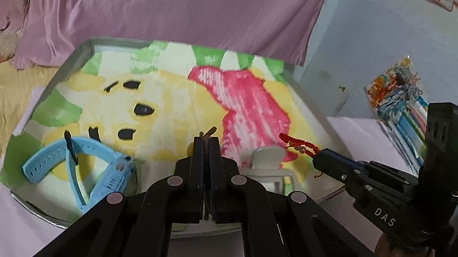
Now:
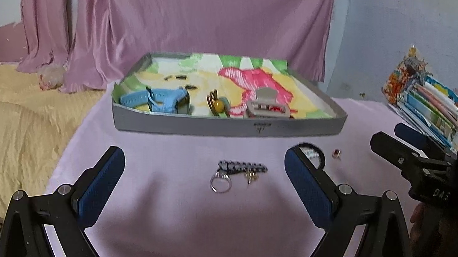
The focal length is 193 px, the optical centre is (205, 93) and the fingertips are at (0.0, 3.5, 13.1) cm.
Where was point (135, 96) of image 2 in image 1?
[48, 153]
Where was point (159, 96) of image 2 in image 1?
[85, 148]
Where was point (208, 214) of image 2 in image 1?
out of view
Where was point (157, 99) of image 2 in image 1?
[82, 152]
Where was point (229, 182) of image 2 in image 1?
out of view
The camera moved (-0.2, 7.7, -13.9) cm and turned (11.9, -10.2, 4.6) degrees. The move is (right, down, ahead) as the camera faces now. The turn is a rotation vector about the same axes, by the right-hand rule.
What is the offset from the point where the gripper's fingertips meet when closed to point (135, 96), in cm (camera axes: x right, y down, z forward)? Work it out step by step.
Match in image 1: (48, 153)
Lens distortion: too large to triangulate
Depth by eye ≈ 25.5 cm
Right of the camera ≈ -9.7 cm
Down from the camera ≈ 0.4 cm
From the fingertips = (right, down, depth) − fingertips = (-9.7, 0.4, 25.5) − (0.0, 3.5, 13.1) = (-9.7, -3.1, 12.4) cm
Is that point where the fingertips would close? no
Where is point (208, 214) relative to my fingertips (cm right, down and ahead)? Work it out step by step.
Match in image 1: out of view, so can't triangulate
Depth by eye ≈ 13.8 cm
Right of the camera ≈ 0.3 cm
Down from the camera ≈ 10.1 cm
From the fingertips = (right, down, depth) − fingertips = (0.3, 10.1, 13.8) − (0.0, 3.5, 13.1) = (0.3, 6.6, 0.7) cm
Is that point where the fingertips would close? no
